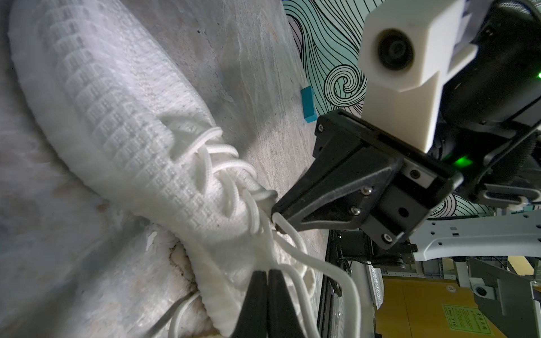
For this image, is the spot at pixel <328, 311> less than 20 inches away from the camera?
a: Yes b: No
a: Yes
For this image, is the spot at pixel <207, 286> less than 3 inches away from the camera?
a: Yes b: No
b: No
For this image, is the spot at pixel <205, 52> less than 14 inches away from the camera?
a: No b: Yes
b: Yes
